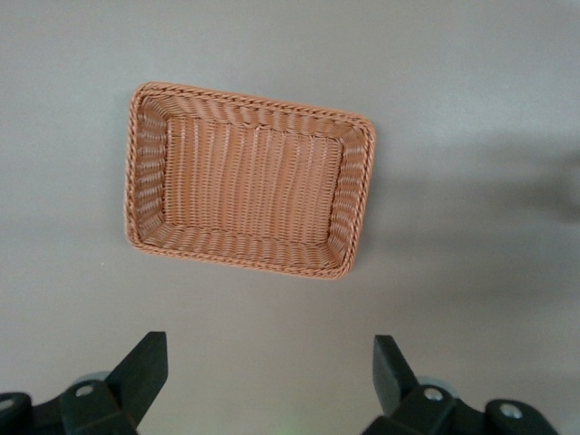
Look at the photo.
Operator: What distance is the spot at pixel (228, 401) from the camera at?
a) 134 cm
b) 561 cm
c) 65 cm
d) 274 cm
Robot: c
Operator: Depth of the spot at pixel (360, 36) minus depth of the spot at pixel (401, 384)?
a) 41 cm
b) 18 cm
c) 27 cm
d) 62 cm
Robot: a
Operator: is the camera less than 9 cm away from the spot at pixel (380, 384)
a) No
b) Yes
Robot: a
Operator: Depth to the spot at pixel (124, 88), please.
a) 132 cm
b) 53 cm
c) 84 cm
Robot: b
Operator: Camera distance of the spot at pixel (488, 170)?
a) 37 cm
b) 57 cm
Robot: b
